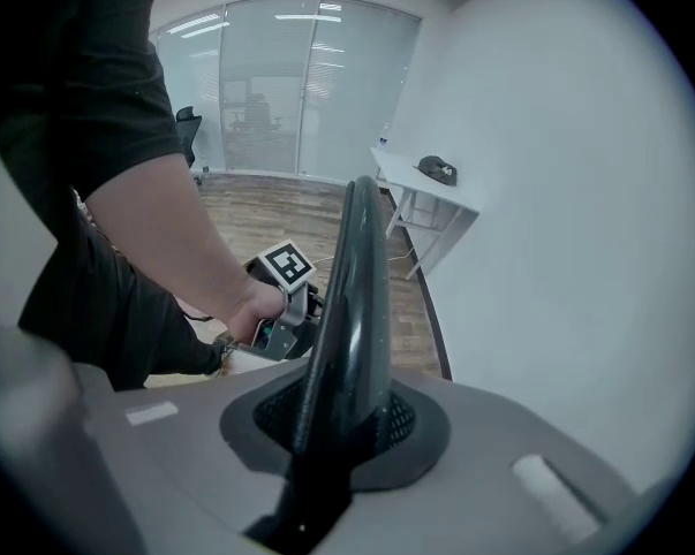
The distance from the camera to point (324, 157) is 2.1 metres.
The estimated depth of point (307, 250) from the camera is 1.5 metres.
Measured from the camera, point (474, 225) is 0.9 metres away.
